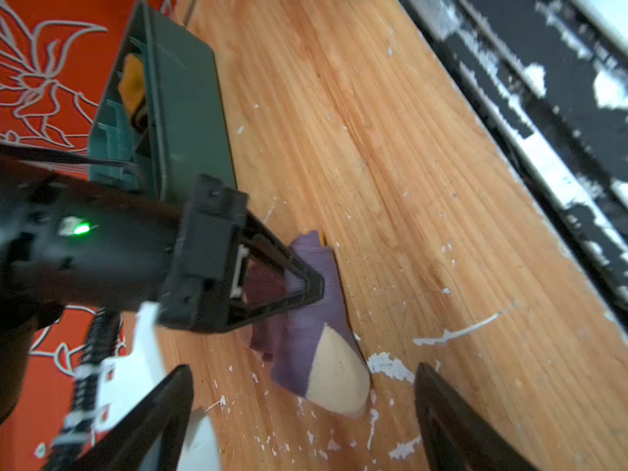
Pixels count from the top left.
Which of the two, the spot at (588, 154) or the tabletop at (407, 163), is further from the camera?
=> The tabletop at (407, 163)
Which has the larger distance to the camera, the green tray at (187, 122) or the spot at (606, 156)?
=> The green tray at (187, 122)
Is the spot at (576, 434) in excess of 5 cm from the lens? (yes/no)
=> Yes
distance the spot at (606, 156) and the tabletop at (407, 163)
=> 8.7 cm
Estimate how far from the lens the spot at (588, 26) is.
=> 12.5 cm
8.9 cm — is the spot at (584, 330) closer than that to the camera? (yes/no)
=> No
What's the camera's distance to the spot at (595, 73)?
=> 12.5 cm
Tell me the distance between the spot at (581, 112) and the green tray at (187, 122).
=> 28.9 cm
